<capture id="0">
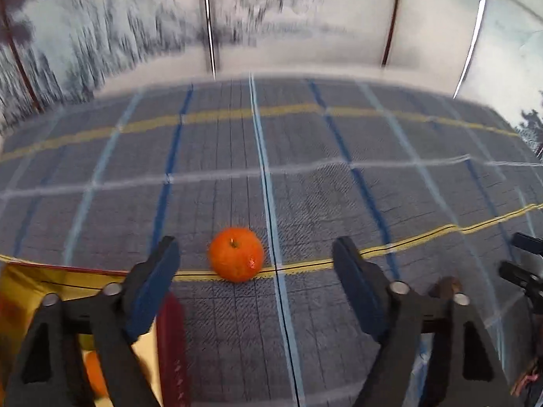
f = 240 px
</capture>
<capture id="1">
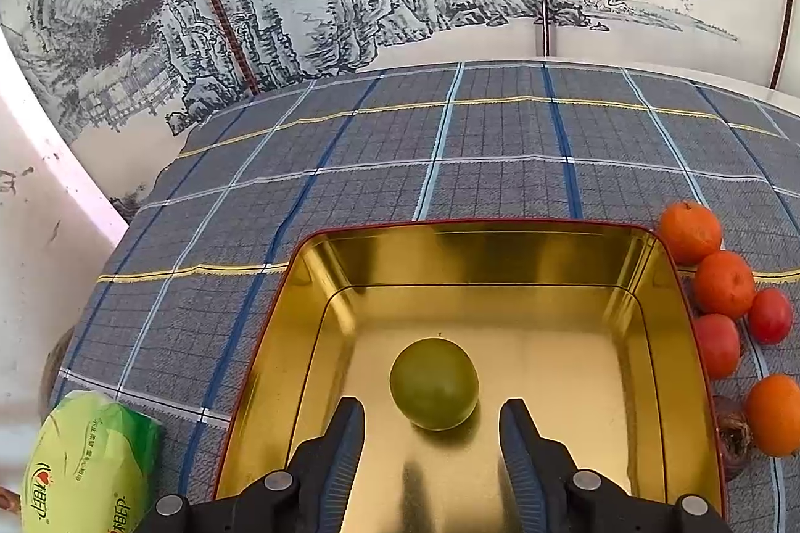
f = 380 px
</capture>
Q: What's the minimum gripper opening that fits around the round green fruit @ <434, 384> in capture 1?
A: Just about 3.5 cm.
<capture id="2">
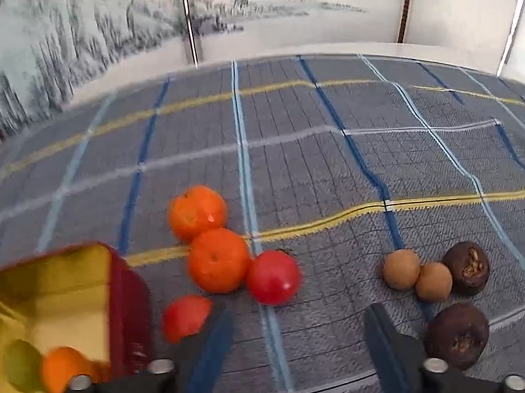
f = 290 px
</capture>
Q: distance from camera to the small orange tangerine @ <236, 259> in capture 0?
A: 16.9 cm.
